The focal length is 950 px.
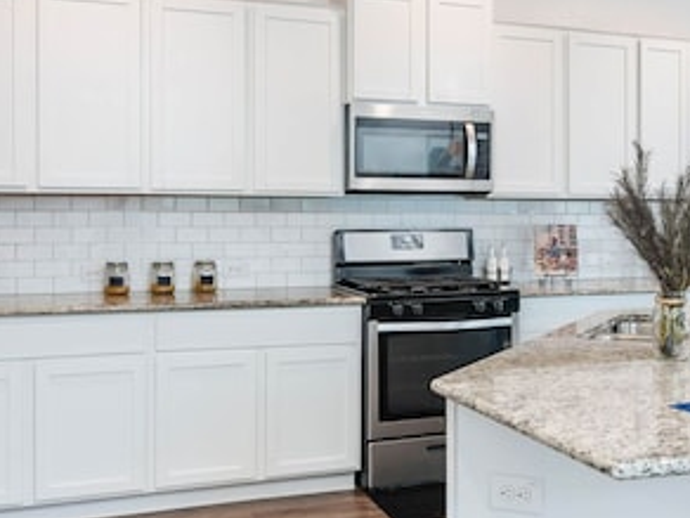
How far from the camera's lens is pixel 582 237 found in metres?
5.38

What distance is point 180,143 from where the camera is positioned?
14.3 ft

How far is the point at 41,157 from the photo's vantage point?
4.21 meters

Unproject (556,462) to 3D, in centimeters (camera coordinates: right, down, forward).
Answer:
(46, 44, 200)

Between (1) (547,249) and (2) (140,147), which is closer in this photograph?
(2) (140,147)

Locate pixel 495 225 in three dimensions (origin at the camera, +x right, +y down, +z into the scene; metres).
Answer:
(0.84, -0.18, 5.20)

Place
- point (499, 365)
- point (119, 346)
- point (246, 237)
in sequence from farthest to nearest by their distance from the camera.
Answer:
point (246, 237), point (119, 346), point (499, 365)

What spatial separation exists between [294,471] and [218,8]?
2101mm

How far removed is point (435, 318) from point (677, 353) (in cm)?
196

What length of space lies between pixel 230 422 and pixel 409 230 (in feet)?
4.66

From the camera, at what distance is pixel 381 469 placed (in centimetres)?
433

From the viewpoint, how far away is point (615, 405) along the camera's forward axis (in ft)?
6.19

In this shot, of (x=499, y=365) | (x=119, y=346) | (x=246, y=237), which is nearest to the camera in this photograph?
(x=499, y=365)

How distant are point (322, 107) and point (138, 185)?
2.97 feet

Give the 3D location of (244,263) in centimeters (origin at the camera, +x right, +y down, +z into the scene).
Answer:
(-48, 2, 477)

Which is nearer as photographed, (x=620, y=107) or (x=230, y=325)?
(x=230, y=325)

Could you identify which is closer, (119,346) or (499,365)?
(499,365)

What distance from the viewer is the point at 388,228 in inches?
195

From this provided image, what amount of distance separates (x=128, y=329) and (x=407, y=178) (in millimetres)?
1458

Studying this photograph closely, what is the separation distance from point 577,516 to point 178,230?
3.06m

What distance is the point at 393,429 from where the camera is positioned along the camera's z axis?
14.2ft

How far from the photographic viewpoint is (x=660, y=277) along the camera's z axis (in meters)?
2.47

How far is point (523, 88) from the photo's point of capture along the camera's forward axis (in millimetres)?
4870
